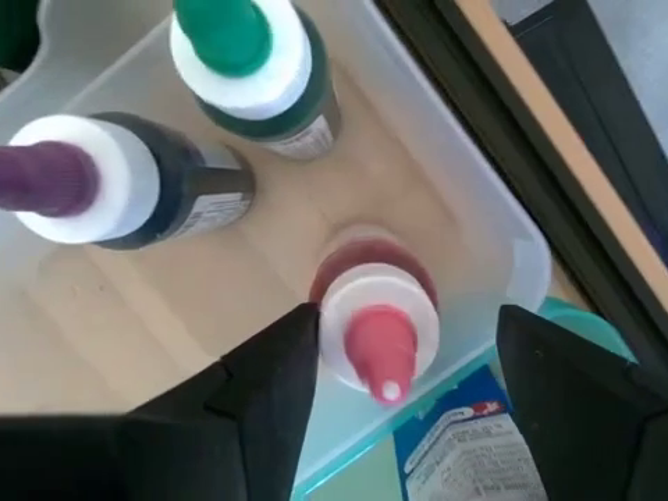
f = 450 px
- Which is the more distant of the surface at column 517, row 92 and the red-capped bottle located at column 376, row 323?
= surface at column 517, row 92
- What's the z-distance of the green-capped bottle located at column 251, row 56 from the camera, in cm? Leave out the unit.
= 8.9
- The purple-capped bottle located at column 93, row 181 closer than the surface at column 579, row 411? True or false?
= false
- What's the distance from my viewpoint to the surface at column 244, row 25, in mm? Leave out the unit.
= 85
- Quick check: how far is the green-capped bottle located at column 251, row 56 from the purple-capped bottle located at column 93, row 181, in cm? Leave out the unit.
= 4.1
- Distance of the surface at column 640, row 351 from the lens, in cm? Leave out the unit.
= 18.0
